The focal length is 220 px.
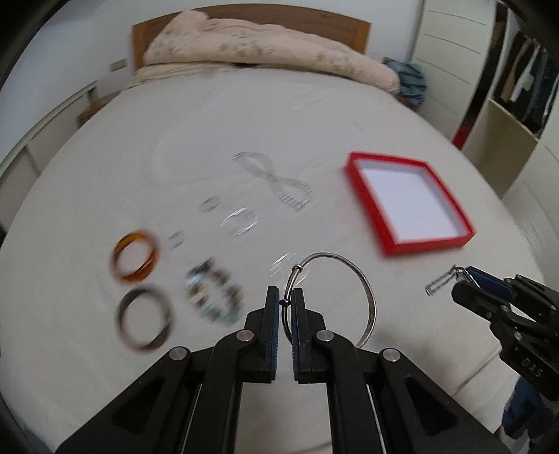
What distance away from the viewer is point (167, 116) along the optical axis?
471 millimetres

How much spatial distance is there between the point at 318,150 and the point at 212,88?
1.904ft

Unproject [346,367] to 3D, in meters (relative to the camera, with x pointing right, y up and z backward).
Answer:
(0.021, -0.043, -0.060)

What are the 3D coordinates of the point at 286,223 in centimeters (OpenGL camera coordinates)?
(0.3, 1.8, -27.3)

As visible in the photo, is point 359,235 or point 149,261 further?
point 359,235

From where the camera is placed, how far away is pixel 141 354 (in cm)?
15.7

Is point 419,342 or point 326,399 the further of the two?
point 419,342

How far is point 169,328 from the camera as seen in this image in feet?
0.589

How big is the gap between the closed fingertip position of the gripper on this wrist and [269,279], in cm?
9.6

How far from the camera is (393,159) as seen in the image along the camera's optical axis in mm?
352

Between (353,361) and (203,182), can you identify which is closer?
(353,361)

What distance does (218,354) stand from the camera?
67 mm

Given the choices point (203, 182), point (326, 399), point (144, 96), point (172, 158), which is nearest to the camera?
point (326, 399)

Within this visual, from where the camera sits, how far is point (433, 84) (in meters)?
1.060

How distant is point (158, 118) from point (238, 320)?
1.924 feet

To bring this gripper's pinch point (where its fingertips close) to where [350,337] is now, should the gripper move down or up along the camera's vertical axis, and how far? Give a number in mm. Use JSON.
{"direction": "down", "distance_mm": 65}

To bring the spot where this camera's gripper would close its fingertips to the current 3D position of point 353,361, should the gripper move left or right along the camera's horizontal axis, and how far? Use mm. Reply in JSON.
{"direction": "right", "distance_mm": 24}

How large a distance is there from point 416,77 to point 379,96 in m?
0.787

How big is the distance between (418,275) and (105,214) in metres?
0.467

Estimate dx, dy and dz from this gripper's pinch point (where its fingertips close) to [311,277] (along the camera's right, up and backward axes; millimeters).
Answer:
(30, -8, -101)

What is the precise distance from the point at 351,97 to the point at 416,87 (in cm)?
104.2

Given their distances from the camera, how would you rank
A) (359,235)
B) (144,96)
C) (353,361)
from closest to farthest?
(353,361) → (359,235) → (144,96)

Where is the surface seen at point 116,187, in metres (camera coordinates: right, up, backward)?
(-0.296, 0.090, -0.290)

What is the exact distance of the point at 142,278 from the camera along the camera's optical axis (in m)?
0.206

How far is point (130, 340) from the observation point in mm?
162

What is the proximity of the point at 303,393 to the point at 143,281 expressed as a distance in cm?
20.5

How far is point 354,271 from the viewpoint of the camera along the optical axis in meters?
0.238
